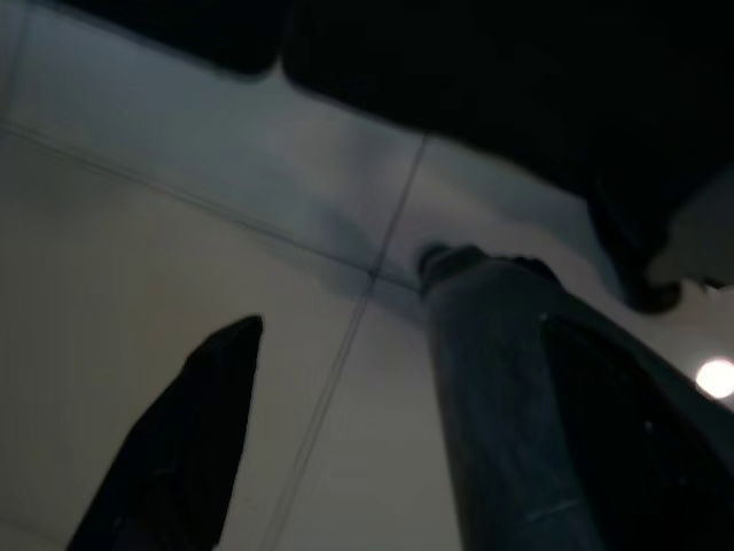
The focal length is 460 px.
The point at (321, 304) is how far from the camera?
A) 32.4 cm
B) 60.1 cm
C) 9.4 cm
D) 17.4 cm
B

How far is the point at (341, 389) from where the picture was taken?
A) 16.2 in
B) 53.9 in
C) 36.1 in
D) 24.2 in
D

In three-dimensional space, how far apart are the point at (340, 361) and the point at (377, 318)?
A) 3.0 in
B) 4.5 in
A

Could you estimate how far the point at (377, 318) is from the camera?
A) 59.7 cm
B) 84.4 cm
A

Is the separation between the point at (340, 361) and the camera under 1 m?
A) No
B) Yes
B

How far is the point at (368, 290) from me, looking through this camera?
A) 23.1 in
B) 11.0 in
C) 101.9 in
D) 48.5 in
A

